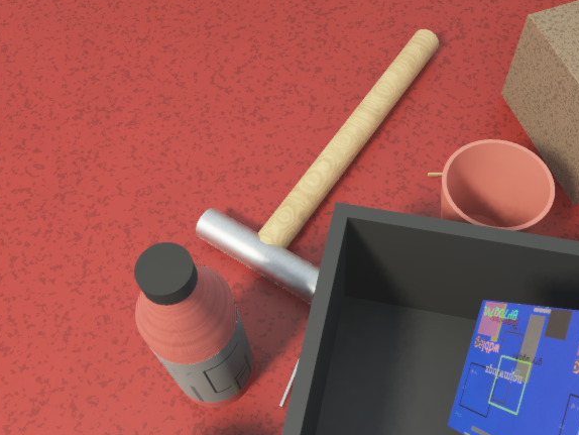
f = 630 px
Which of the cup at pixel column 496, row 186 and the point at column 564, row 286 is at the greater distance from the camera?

the cup at pixel column 496, row 186

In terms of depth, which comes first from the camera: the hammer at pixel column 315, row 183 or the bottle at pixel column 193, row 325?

the bottle

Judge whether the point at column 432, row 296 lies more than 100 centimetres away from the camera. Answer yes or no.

no

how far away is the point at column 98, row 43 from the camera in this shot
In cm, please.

approx. 64 centimetres

